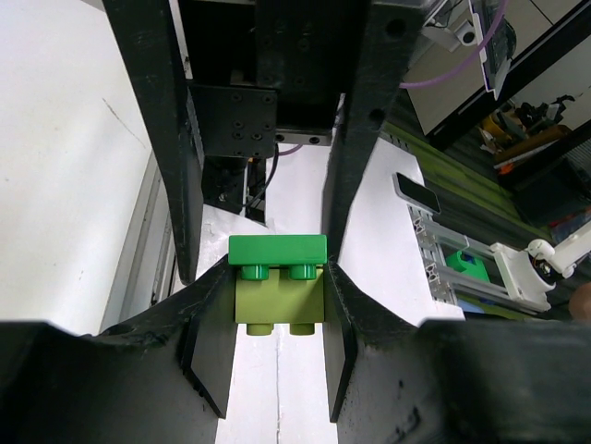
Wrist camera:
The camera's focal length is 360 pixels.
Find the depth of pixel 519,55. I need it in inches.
About 120.2 in
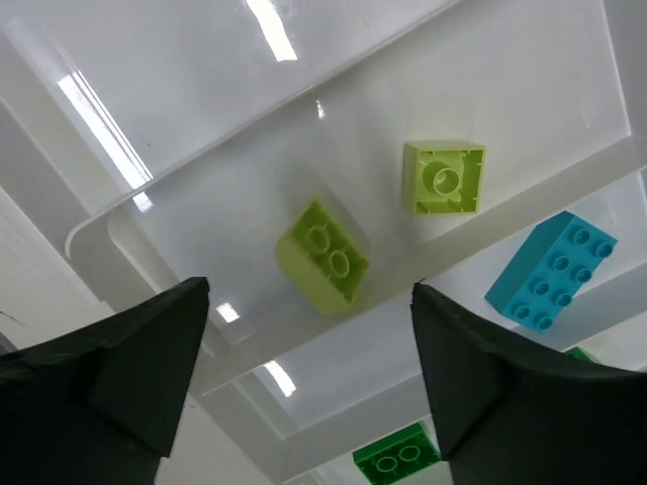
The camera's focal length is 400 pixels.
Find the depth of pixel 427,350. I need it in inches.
About 5.0 in
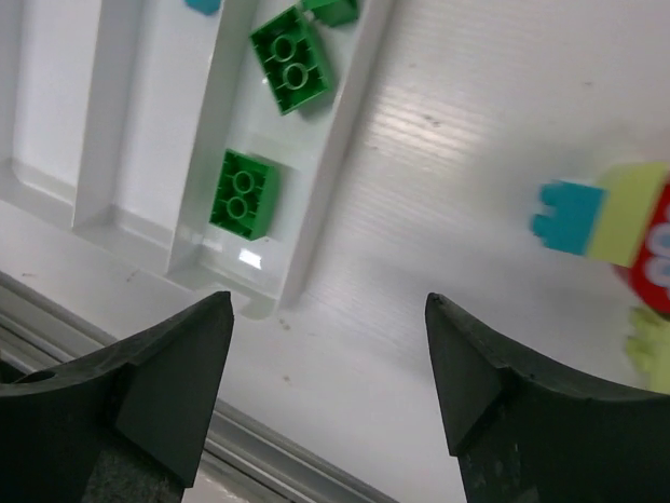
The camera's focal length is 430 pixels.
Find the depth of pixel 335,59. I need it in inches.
About 9.4 in
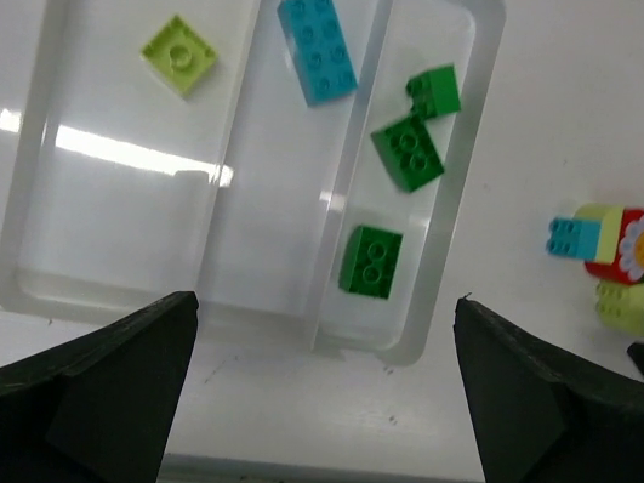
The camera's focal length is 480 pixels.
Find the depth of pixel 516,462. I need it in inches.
About 3.7 in
